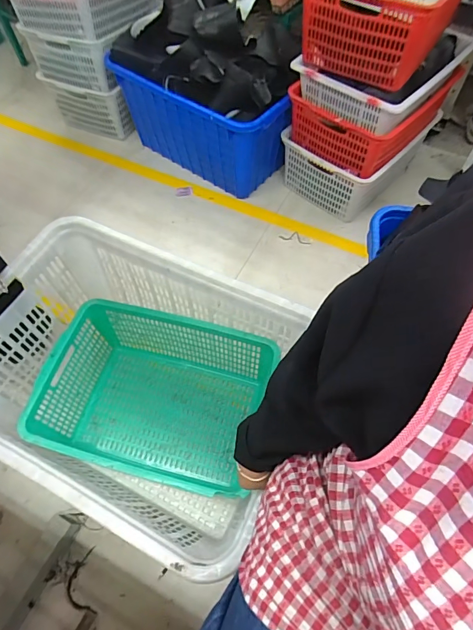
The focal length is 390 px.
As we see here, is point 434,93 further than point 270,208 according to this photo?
No

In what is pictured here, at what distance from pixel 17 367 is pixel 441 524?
1.170m

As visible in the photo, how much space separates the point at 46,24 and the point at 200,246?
1019 millimetres

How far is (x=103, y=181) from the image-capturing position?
1.677 metres

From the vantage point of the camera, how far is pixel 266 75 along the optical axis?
135.7 cm

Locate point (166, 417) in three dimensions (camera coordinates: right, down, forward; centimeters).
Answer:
(-21.1, 30.9, 116.6)

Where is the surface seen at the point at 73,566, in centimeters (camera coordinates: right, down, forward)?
(-41.7, 64.3, 98.6)

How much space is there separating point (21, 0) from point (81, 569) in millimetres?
1901

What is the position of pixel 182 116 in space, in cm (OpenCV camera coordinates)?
(-19.7, -72.8, 141.9)

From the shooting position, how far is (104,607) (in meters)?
0.947

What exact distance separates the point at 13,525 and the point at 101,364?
47.8cm

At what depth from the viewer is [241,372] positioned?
1.211m

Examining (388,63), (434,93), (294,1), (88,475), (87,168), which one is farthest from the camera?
(87,168)

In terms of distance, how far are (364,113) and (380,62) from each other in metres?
0.142

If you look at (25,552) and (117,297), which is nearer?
(25,552)

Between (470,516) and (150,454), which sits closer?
(470,516)

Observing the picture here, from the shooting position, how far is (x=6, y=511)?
1.055 m

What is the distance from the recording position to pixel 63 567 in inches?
38.89

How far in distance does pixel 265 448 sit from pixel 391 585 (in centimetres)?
29.0

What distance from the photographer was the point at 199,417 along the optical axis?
1169 mm

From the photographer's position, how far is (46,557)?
938 millimetres

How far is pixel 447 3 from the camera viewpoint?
3.371ft

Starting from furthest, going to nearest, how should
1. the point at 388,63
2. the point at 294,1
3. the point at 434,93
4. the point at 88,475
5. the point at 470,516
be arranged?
the point at 294,1 > the point at 434,93 > the point at 388,63 > the point at 88,475 > the point at 470,516
